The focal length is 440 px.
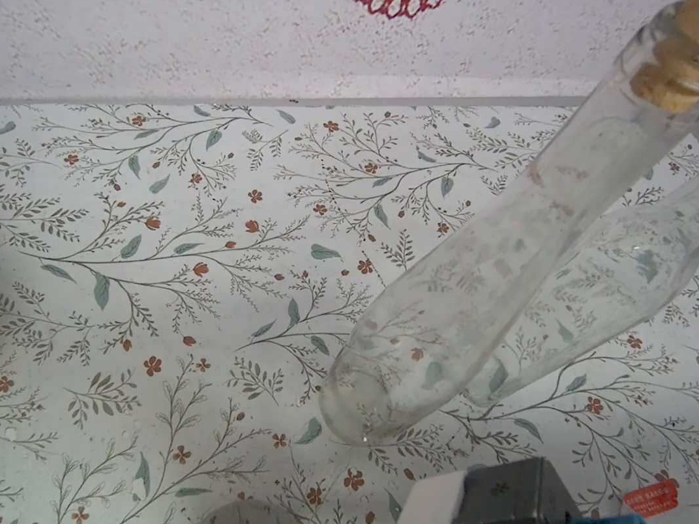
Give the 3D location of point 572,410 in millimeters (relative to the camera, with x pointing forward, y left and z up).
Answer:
(443, -199, -131)

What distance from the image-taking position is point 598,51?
698 mm

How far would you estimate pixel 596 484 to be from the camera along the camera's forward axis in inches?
16.22

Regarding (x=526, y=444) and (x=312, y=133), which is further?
(x=312, y=133)

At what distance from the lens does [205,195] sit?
46.6 cm

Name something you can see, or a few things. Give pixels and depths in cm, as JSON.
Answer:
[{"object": "red label scrap", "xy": [650, 498], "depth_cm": 41.8}]

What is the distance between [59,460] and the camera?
0.301m

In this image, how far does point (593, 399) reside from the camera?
17.92 inches

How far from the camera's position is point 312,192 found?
502mm

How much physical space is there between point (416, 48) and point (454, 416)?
0.438 metres

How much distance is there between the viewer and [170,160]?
1.572 ft

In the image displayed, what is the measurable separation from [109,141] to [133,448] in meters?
0.329

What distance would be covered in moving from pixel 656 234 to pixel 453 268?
0.420 ft

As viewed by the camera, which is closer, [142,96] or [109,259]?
[109,259]

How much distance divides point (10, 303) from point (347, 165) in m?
0.382

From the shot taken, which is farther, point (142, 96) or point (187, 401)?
point (142, 96)

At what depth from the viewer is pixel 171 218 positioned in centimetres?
44.0

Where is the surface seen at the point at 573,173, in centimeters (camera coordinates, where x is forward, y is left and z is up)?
(16.5, -7.1, 2.6)
